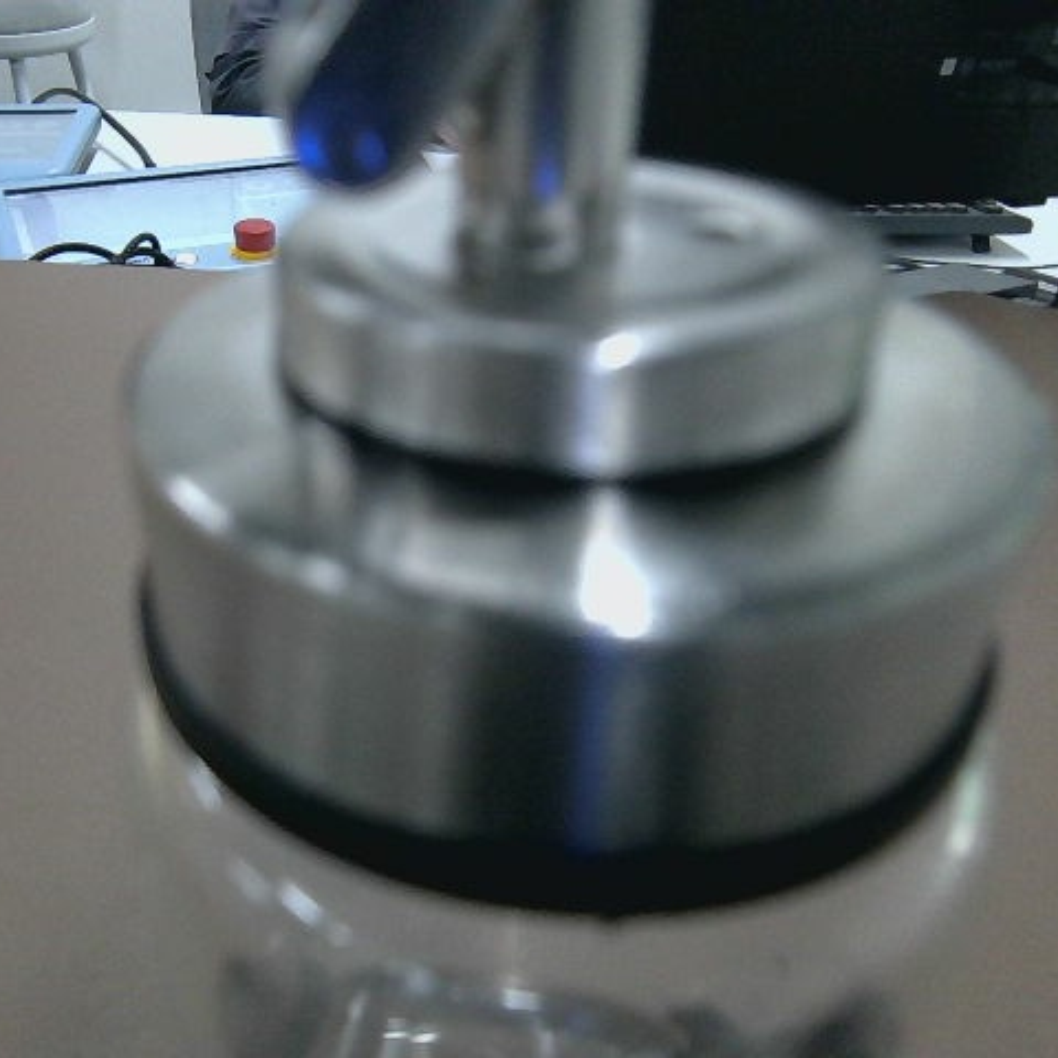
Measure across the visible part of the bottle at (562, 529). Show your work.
Real size ≈ 29.4 cm
Endpoints: (146, 529), (1030, 529)
Size in pixels = 1030 − 146 = 884 px
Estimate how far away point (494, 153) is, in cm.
26.3
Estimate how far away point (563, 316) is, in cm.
27.8
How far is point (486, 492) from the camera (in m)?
0.260
